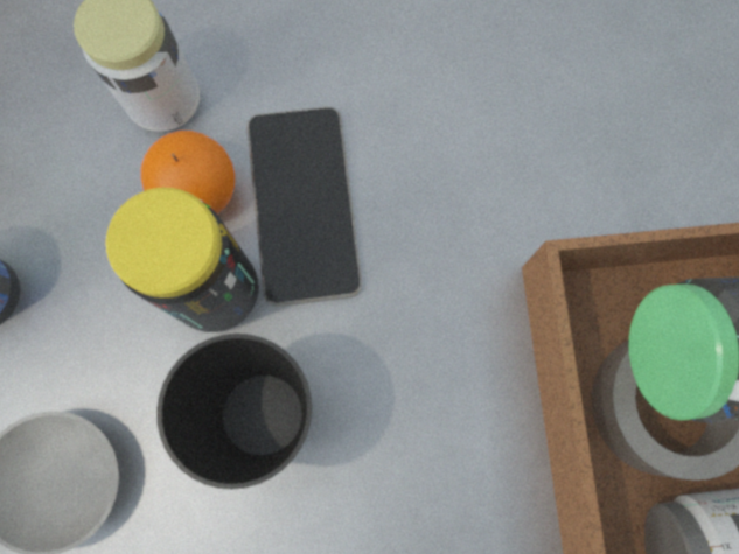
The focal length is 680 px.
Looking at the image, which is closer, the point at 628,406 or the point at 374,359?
the point at 628,406

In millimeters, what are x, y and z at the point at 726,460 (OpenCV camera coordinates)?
(243, 124, 449)

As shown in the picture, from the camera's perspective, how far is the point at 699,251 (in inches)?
19.92

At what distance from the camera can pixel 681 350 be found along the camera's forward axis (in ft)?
1.276

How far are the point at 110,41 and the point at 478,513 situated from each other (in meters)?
0.412

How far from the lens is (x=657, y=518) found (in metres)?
0.450

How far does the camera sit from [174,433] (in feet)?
1.354

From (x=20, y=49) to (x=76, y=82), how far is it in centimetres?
5.5

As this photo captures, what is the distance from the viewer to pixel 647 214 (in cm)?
54.3

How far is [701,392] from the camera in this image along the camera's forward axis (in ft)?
1.227

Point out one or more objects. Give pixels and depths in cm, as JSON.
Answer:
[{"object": "jar", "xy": [137, 57], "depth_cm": 45.9}, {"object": "cup", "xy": [234, 411], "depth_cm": 50.4}]

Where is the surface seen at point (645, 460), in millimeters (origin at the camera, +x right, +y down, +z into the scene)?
(186, 124, 450)

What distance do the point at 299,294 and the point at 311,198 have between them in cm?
7.7

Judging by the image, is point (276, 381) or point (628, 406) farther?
point (276, 381)

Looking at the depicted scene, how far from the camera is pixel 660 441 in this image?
49.9 centimetres

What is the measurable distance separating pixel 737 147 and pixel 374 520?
41.9 cm

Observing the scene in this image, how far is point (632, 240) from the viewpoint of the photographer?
460 mm
